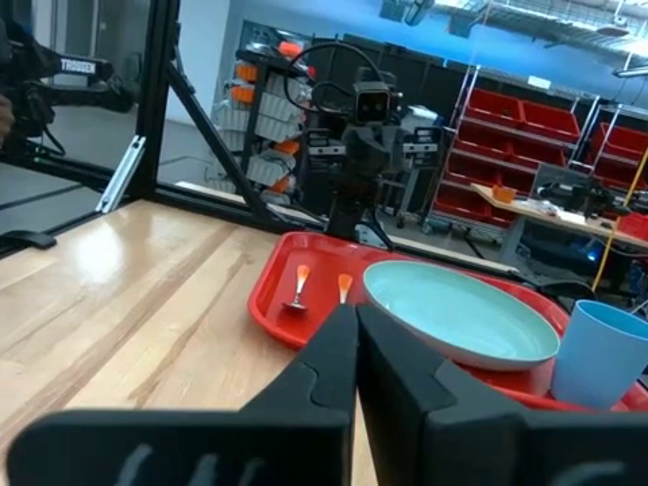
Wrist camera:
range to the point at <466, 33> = 444.0 cm
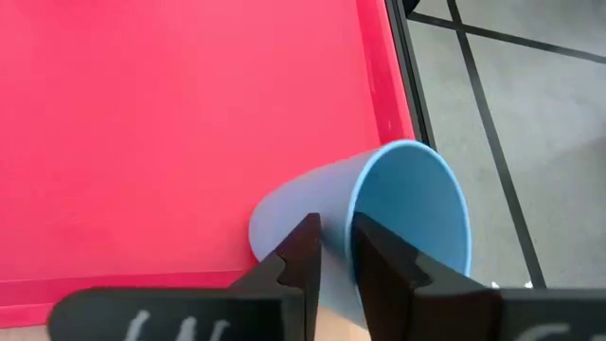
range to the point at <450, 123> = 142.4 cm
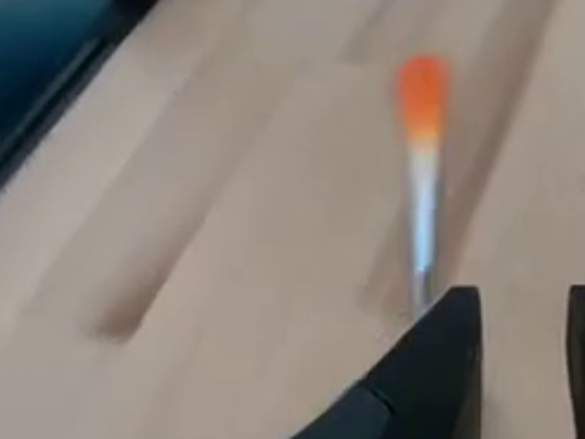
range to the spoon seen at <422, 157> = 25.6 cm
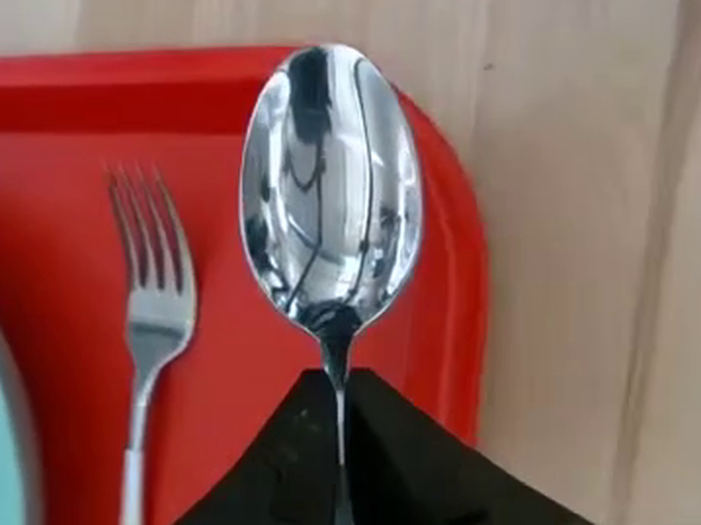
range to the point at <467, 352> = 16.7 cm
